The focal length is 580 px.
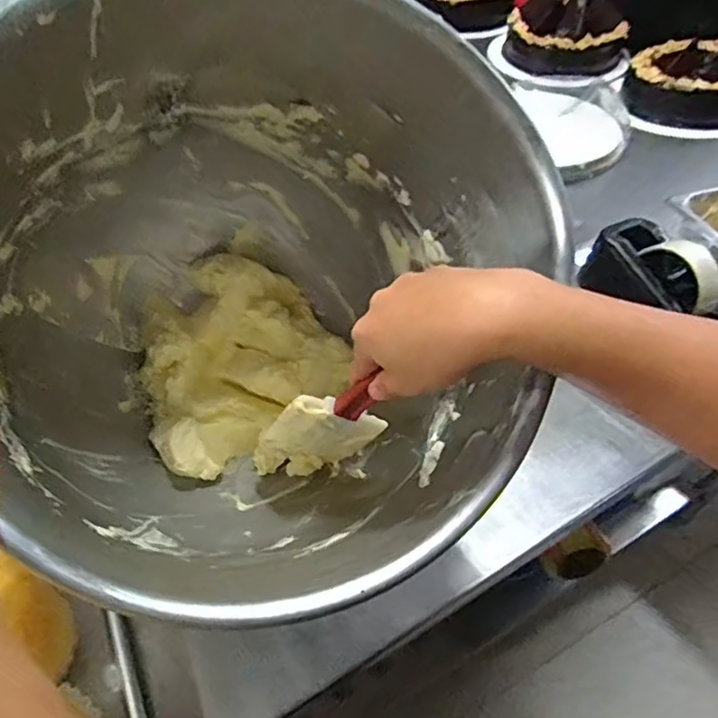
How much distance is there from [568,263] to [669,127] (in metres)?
0.786

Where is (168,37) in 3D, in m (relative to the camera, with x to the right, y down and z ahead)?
(-0.120, -0.196, 0.366)

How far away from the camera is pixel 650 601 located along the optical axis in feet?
4.314

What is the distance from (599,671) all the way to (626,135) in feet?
3.288

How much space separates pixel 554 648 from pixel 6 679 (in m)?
1.287

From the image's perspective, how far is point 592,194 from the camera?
0.868 meters

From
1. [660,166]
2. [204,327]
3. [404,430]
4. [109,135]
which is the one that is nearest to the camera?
[109,135]

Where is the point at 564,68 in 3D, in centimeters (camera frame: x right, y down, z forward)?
(33.9, -49.3, 113.8)

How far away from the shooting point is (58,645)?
391 millimetres

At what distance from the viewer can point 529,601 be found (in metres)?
1.288

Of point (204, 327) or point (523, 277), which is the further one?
point (204, 327)

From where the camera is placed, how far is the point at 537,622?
126.9 centimetres

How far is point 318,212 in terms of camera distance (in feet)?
1.794

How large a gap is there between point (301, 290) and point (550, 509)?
1.016 ft

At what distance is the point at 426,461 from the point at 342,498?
3.91 inches

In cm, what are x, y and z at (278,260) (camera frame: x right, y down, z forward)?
(-8.4, -9.5, 58.6)

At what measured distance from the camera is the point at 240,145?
504 millimetres

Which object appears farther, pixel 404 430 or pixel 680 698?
pixel 680 698

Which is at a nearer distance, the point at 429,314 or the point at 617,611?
the point at 429,314

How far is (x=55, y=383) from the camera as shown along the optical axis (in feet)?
1.549

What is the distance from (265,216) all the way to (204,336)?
0.422 ft

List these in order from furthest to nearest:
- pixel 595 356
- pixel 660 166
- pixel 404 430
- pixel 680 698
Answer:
1. pixel 680 698
2. pixel 660 166
3. pixel 404 430
4. pixel 595 356

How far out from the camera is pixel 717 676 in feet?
4.033
